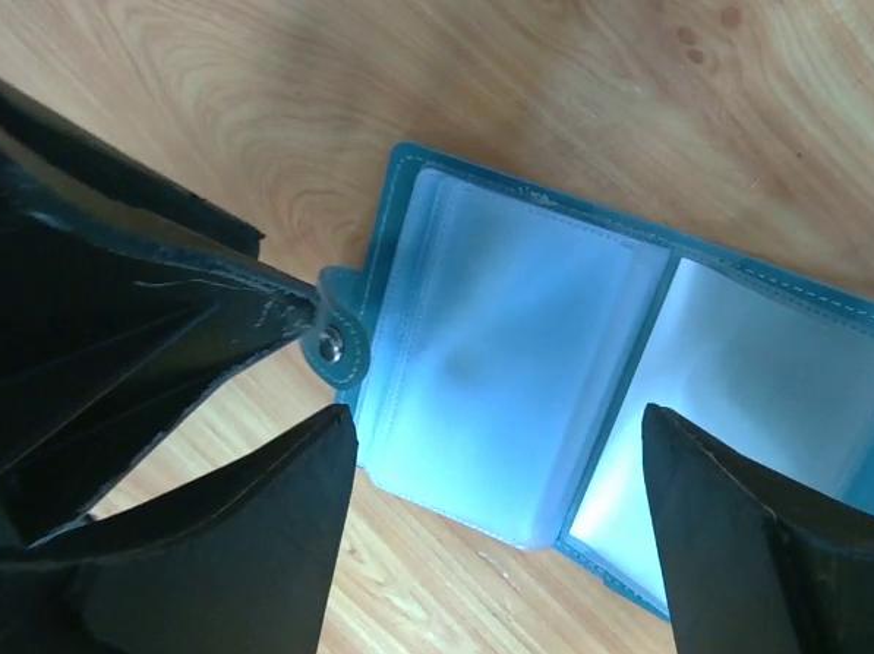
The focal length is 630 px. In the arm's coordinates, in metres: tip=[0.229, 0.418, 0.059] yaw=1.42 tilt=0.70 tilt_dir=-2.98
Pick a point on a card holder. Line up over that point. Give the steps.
Card holder: pixel (557, 315)
Going straight down, the gripper lands at: (501, 392)
Offset right in the image ≈ 0.016 m
Offset up in the image ≈ 0.023 m
Image right, in the arm's axes = (cos(yaw), sin(yaw)) = (cos(1.42), sin(1.42)) = (0.150, 0.989)
Image up, in the arm's axes = (-sin(yaw), cos(yaw)) = (-0.989, 0.150)
Move = offset right * image right + offset up * image up = 0.016 * (0.150, 0.989) + 0.023 * (-0.989, 0.150) = (-0.020, 0.019) m
New position = tip + move = (0.229, 0.418) + (-0.020, 0.019) = (0.209, 0.437) m
Distance to move = sqrt((-0.020)^2 + 0.019^2) = 0.028 m
Already lined up (within 0.02 m)? 0.028 >= 0.02, so no
